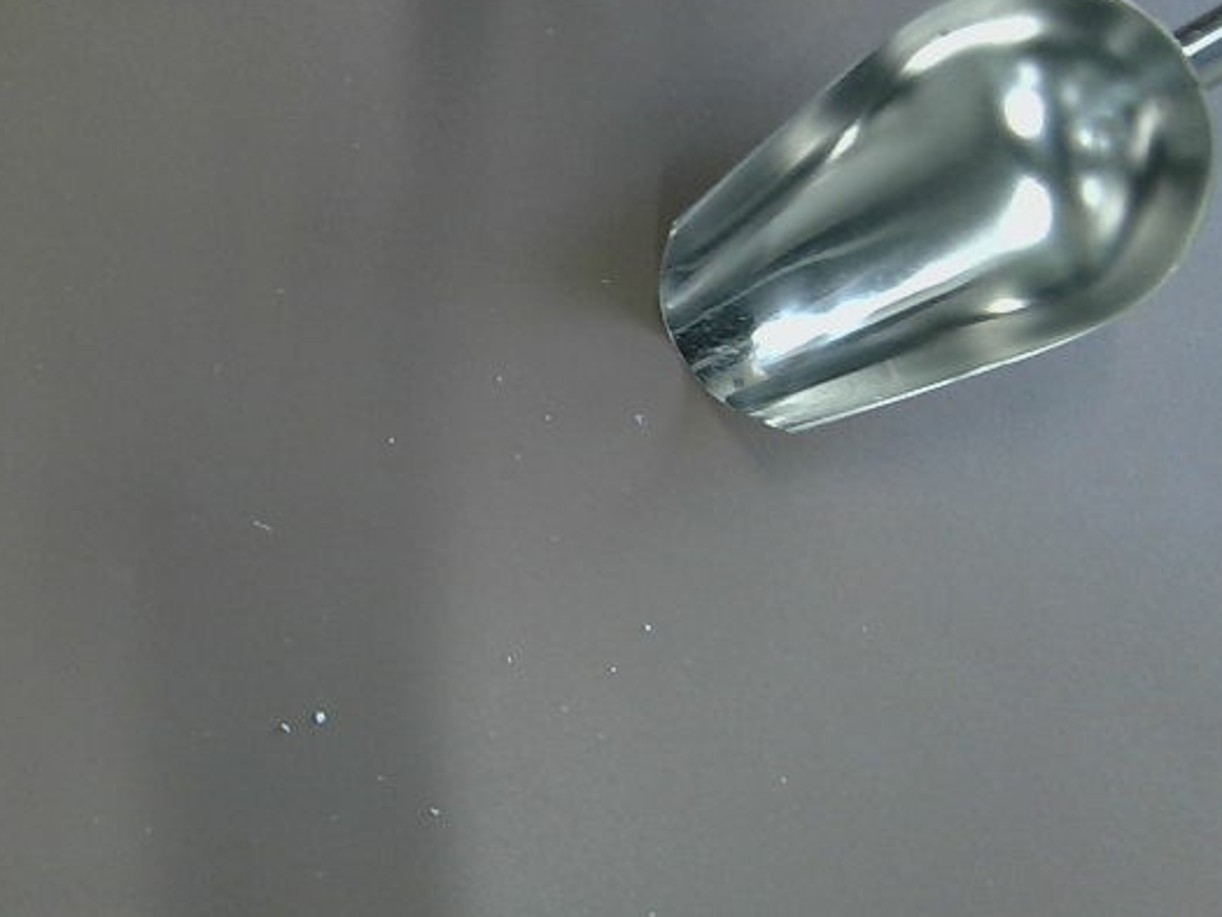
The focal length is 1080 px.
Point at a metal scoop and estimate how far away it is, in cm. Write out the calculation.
Pixel: (992, 183)
Edge pixels: (884, 46), (1076, 335)
Size in pixels = √((1076 − 884)² + (335 − 46)²) = 347 px
True size ≈ 9.7 cm
Distance from the camera = focal length × true size ÷ size in pixels = 1080 × 9.7 ÷ 347 = 30.2 cm
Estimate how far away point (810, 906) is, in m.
0.323
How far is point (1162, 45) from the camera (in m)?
0.280
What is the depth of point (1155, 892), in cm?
32.2
